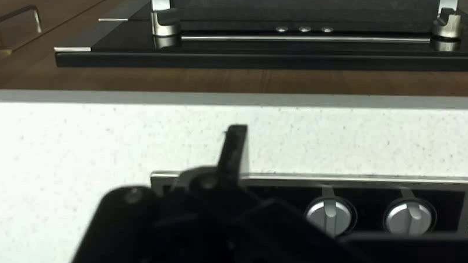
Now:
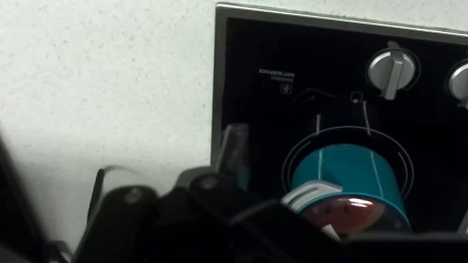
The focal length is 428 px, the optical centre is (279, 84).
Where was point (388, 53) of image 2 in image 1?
[322, 203]
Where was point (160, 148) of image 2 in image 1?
out of view
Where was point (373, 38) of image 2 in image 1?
[305, 190]
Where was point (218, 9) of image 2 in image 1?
[153, 178]
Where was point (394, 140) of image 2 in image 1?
out of view
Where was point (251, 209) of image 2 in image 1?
on the gripper
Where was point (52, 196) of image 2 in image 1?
out of view
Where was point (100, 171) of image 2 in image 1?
out of view
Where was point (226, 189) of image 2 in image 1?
on the gripper
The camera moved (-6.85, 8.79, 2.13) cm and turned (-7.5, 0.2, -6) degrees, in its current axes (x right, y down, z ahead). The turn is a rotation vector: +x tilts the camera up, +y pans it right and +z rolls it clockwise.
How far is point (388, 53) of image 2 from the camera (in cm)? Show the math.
Same point in image 1: (322, 203)
Lens distortion: small
With the camera's turn undone = (322, 203) rotated by (7.5, -0.2, 6) degrees = (310, 148)
Disparity in y = 148 - 53 = 95 px
Pixels from centre = 148 - 84 = 64 px
Depth = (focal length * move down - pixels from centre * move ahead) / disparity = (428 * 8.79 - 64 * 2.13) / 95 = (3762.12 - 136.32) / 95 = 3625.8 / 95 = 38.2 cm
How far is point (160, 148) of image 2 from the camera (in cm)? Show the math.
Same point in image 1: out of view, so can't triangulate
Depth ≈ 47.3 cm
